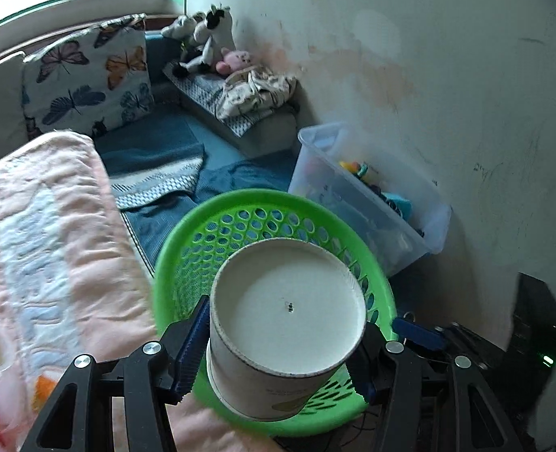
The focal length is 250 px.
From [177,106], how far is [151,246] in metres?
0.81

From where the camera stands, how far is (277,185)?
32.19 inches

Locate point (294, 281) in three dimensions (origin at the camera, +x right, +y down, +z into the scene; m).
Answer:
(0.006, 0.019, 0.084)

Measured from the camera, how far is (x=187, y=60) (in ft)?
3.04

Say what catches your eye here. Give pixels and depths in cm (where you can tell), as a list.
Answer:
- clear bin (373, 205)
- white cup (288, 326): 7.4 cm
- green basket (175, 261): 21.4 cm
- butterfly pillow (90, 79): 61.2 cm

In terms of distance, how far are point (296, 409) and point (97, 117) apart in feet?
3.52

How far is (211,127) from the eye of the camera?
3.059ft

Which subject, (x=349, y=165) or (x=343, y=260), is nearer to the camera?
(x=343, y=260)

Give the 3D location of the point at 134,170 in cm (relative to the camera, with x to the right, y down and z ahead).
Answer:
(-45.3, -18.2, 68.4)

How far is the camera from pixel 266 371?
0.200 feet

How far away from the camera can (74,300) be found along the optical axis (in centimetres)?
16.1

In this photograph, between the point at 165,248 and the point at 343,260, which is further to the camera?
the point at 343,260

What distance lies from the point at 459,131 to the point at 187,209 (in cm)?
80.7

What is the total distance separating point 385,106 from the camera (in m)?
0.68

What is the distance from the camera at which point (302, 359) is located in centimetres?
6.5

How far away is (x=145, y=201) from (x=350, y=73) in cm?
75.6

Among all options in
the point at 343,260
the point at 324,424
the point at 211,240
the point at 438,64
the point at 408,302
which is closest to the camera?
the point at 324,424

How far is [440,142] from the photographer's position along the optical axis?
1.975 ft
